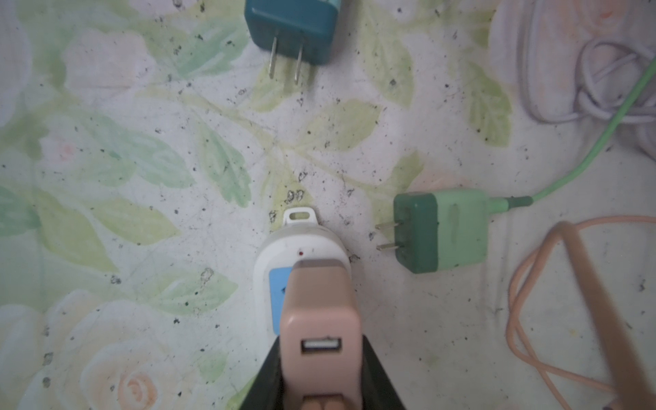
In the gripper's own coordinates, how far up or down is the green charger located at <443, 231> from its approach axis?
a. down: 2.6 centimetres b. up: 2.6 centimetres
b.
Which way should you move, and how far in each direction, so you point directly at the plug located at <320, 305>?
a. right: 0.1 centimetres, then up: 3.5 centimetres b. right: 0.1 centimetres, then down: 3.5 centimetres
a.
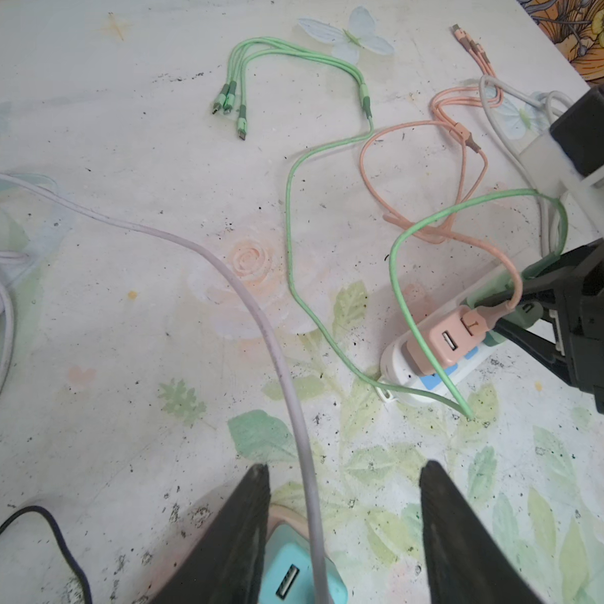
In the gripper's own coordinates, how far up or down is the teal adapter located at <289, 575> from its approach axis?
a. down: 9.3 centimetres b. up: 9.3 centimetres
a.
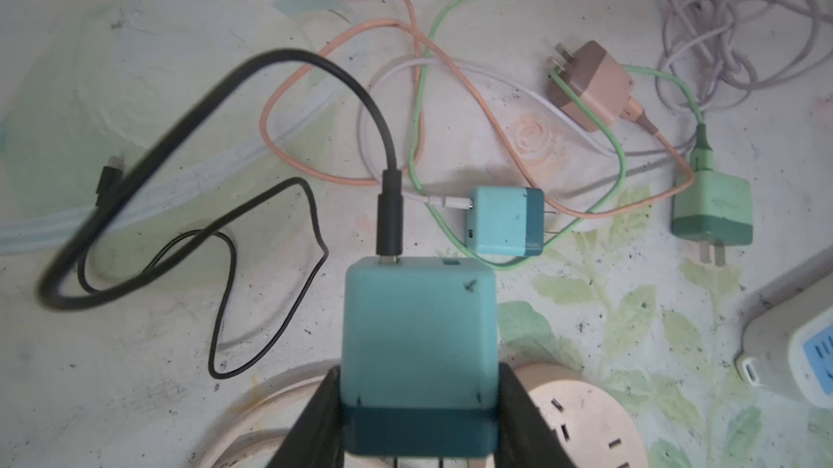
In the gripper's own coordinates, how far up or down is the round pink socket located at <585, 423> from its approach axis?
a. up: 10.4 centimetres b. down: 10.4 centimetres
b.
